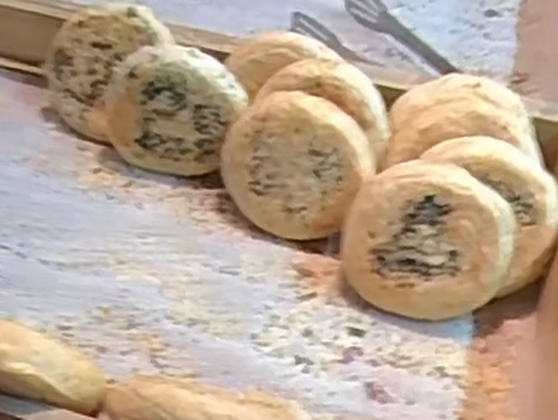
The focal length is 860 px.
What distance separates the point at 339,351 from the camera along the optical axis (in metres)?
0.64

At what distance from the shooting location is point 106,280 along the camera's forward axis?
26.47 inches

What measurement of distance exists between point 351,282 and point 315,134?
11.5 centimetres

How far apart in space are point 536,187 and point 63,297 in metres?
0.36

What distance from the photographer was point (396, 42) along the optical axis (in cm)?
92.3

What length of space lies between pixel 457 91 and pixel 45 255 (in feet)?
1.17

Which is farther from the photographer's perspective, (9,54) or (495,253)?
(9,54)

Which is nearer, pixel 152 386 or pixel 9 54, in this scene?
pixel 152 386

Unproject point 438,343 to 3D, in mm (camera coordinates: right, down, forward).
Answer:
(118, 100, 652)

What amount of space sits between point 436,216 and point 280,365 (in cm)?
15.5

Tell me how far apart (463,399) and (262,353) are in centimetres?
14.5

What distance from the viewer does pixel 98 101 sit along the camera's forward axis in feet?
2.56

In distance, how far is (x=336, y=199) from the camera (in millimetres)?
681

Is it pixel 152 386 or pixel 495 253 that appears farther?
pixel 495 253

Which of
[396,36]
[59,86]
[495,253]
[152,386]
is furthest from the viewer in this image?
[396,36]

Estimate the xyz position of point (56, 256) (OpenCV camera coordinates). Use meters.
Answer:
(-0.182, 0.038, 0.697)

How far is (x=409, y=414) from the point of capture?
0.60m

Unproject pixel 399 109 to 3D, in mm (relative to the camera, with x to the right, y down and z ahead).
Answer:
(98, -82, 719)

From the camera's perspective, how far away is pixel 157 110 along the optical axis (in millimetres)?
723

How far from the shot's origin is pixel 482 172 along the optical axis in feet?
2.10

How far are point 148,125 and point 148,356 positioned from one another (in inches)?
8.26

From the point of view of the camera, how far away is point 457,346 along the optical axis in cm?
65.2

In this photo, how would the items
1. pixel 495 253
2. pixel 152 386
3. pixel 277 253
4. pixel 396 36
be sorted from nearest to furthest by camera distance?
pixel 152 386
pixel 495 253
pixel 277 253
pixel 396 36
